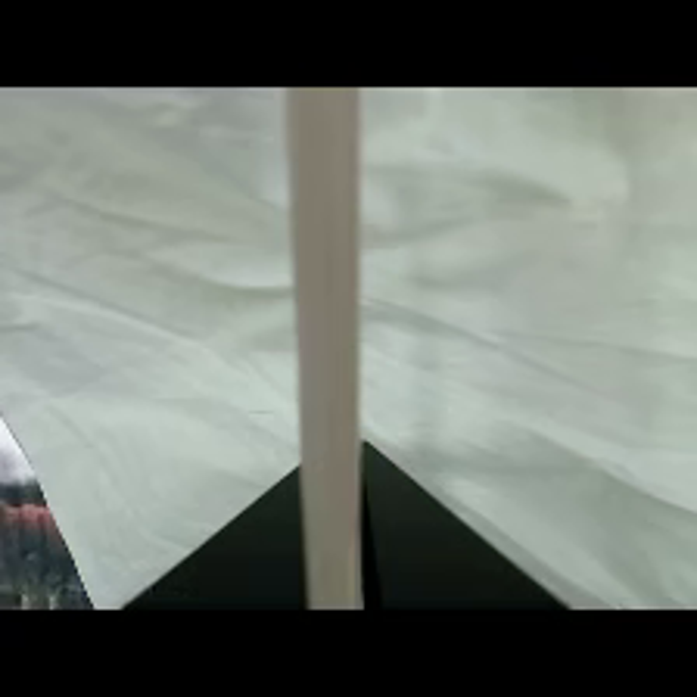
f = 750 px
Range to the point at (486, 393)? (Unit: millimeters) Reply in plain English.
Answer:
It's about 210 mm away.
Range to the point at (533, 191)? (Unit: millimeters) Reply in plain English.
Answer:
It's about 201 mm away.
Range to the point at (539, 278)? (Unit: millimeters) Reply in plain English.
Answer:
It's about 203 mm away.
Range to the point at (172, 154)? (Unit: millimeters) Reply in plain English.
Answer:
It's about 217 mm away.
